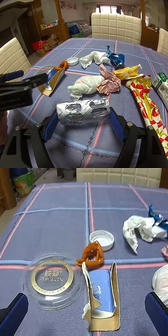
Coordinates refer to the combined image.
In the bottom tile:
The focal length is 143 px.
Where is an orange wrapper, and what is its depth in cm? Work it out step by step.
Location: (92, 255)
Endpoints: (83, 250), (104, 263)
Size in the image = sqrt((104 - 83)**2 + (263 - 250)**2) = 25 px
True size ~ 3.4 cm
Distance = focal length * true size / size in the image = 143 * 3.4 / 25 = 19.4 cm
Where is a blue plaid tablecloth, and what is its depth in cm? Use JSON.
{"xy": [52, 223], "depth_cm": 27.6}
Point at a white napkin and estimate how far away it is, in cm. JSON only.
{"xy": [142, 230], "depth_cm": 23.2}
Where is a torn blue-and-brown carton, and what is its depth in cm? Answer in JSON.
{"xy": [103, 295], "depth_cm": 17.0}
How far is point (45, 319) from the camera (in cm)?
14.8
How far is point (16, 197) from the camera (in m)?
2.102
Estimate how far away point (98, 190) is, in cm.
39.8
